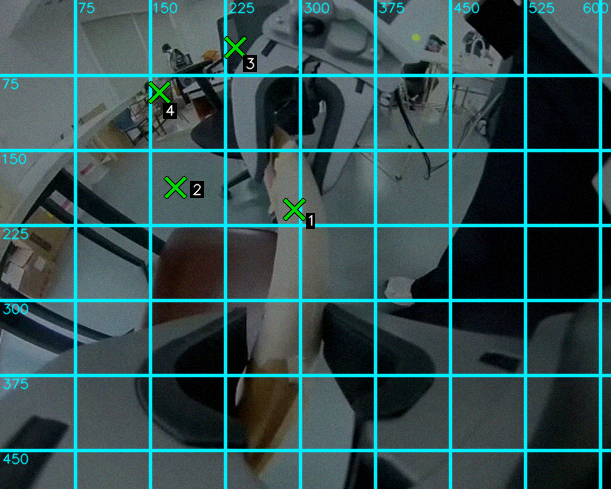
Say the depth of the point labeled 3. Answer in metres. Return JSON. {"estimate_m": 0.83}
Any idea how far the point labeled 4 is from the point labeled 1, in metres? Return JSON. {"estimate_m": 4.73}
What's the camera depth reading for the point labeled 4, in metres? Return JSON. {"estimate_m": 2.37}
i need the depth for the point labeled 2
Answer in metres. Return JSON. {"estimate_m": 1.24}
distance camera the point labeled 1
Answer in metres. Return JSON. {"estimate_m": 0.10}
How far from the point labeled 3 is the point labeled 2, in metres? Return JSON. {"estimate_m": 1.16}
